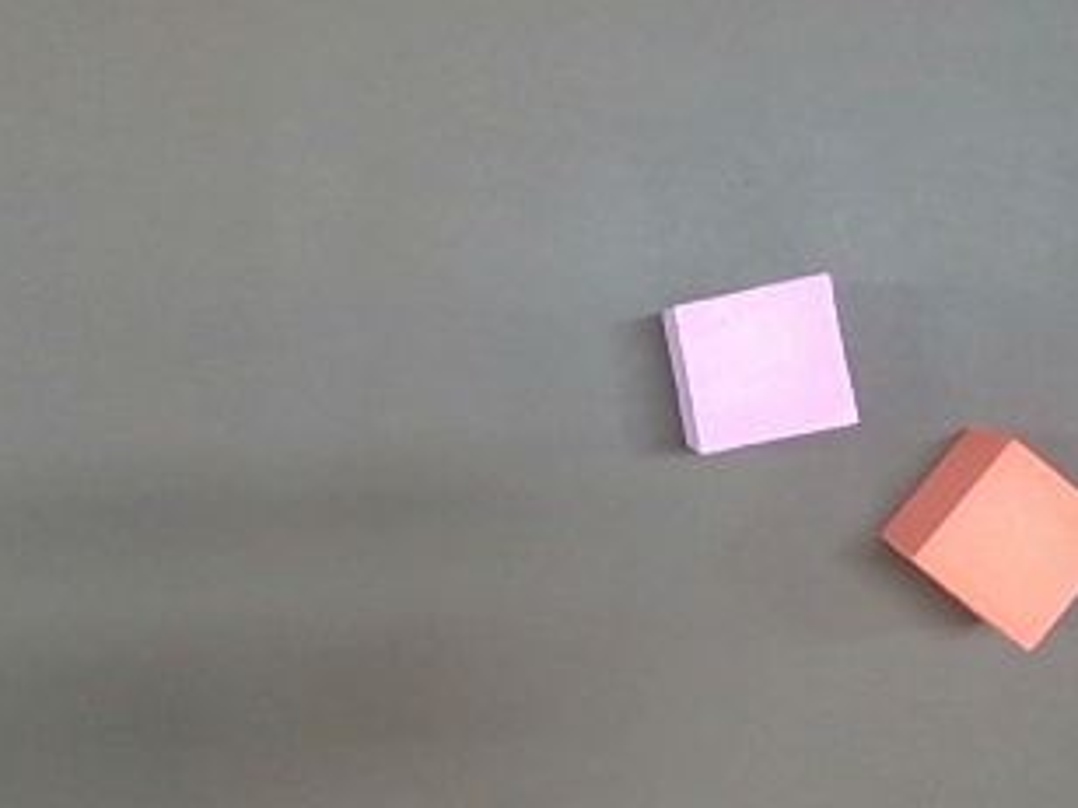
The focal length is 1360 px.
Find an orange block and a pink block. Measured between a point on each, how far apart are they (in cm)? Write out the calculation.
Orange block: pixel (1002, 529), depth ~ 52.9 cm
Pink block: pixel (761, 372), depth ~ 53.1 cm
Offset across the image ~ 11.3 cm
Depth offset = 53.1 - 52.9 = 0.2 cm
Distance = sqrt(offset across the image**2 + depth offset**2) = sqrt(11.3**2 + 0.2**2) = 11.3 cm
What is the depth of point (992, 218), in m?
0.583
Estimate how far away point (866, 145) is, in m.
0.583
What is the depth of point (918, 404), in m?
0.587
